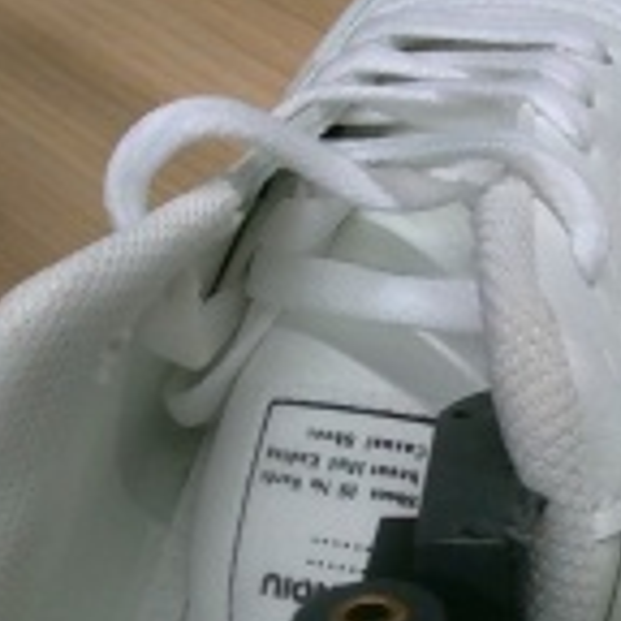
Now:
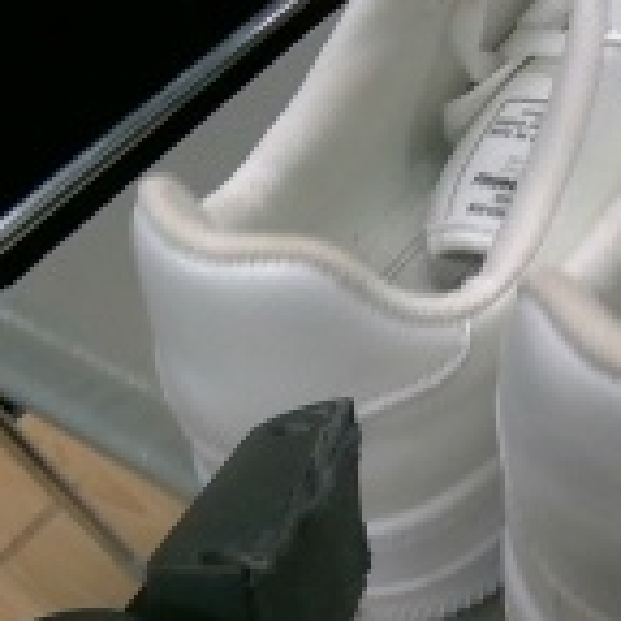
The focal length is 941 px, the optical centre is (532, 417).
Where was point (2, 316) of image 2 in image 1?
out of view
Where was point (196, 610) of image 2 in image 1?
on the gripper
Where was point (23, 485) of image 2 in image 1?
out of view
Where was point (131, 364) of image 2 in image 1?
out of view
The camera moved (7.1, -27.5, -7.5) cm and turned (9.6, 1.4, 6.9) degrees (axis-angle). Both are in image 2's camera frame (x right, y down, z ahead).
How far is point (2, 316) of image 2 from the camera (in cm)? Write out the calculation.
Same point in image 1: out of view, so can't triangulate
Depth by eye ≈ 31.4 cm
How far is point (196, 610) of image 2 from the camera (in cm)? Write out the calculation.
Same point in image 1: it moves with the camera, so can't triangulate
Depth by eye ≈ 7.0 cm
